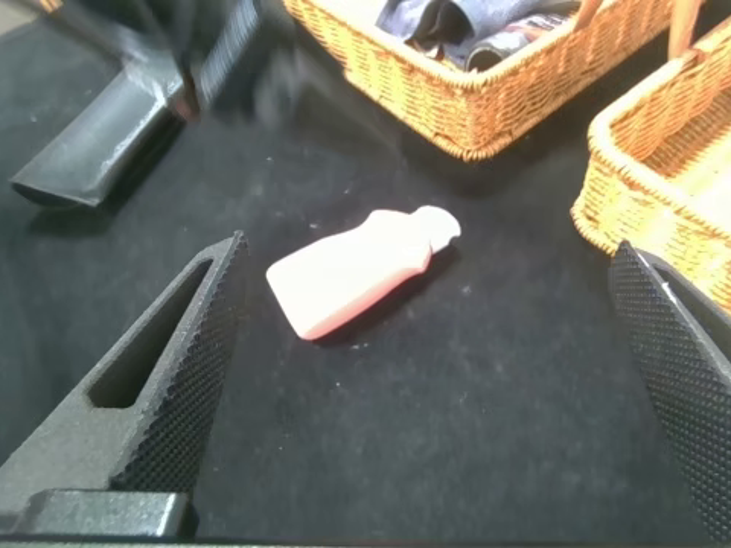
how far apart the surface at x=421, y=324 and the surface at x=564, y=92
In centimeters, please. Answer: 21.0
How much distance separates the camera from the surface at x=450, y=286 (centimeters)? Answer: 29.9
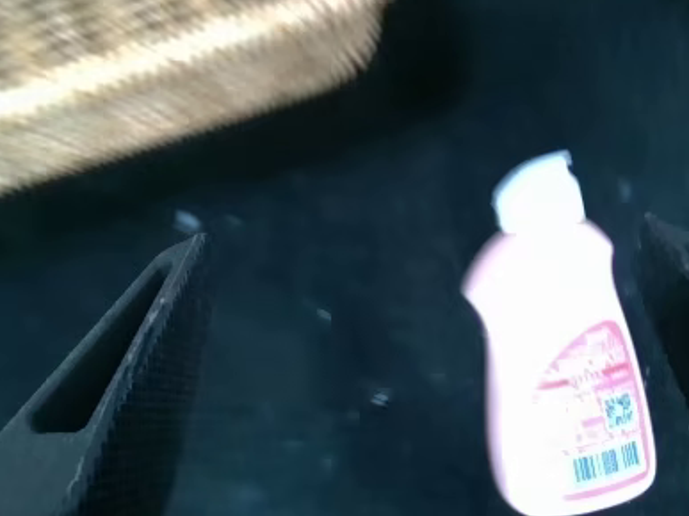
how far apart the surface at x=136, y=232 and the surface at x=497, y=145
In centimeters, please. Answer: 13.1
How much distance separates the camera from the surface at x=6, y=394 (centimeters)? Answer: 19.7
